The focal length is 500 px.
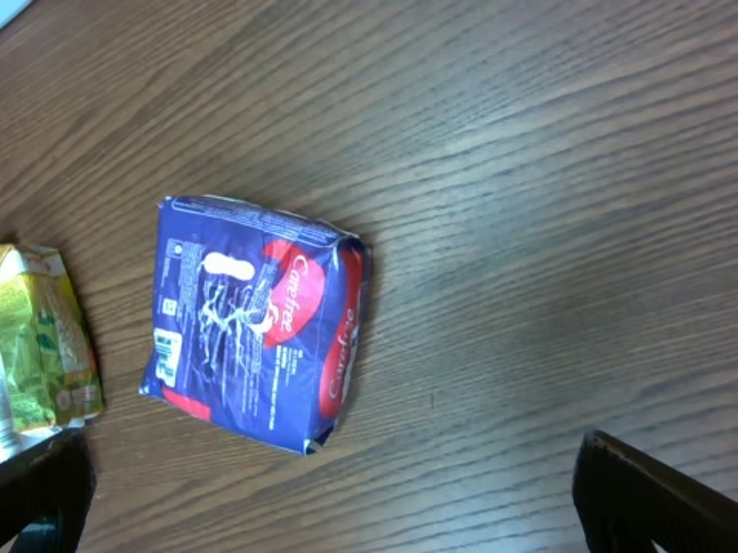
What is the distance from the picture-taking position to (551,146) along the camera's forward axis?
0.279 metres

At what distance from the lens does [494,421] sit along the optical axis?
11.86 inches

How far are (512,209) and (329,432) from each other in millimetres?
171

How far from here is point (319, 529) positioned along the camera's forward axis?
1.106 feet

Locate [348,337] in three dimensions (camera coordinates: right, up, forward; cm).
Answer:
(-1.2, -3.3, 27.6)

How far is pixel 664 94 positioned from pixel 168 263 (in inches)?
11.04

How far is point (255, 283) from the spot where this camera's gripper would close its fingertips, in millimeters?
180

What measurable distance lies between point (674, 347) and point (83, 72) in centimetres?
42.2

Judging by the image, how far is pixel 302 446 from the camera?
10.74 inches

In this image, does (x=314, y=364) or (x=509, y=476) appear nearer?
(x=314, y=364)

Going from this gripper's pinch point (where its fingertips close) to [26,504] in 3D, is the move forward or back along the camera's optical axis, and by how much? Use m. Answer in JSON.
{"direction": "back", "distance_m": 0.023}

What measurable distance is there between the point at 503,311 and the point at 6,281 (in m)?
0.327

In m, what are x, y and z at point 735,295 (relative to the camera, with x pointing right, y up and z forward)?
(0.185, -0.010, 0.265)

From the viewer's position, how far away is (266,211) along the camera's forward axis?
0.912 ft

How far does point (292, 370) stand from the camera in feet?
0.867

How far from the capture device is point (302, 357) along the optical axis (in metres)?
0.262

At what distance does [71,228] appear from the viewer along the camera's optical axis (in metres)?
0.366

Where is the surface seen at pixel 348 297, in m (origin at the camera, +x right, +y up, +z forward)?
(-0.011, -0.011, 0.263)

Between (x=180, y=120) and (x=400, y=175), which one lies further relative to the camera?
(x=180, y=120)

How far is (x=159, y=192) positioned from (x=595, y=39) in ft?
0.936

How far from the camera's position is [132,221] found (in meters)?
0.351

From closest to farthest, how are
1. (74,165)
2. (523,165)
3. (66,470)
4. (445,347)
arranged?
(66,470) < (523,165) < (445,347) < (74,165)

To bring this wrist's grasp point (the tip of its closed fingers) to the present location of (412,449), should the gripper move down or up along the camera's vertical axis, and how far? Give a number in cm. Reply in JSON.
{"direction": "down", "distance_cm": 7.4}

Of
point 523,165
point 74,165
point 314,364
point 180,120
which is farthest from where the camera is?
point 74,165

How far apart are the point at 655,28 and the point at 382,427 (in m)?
0.267

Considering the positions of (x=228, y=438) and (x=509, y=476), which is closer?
(x=509, y=476)

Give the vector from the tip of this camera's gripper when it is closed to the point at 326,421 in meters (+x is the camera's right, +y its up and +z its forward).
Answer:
(-0.017, -0.048, 0.187)
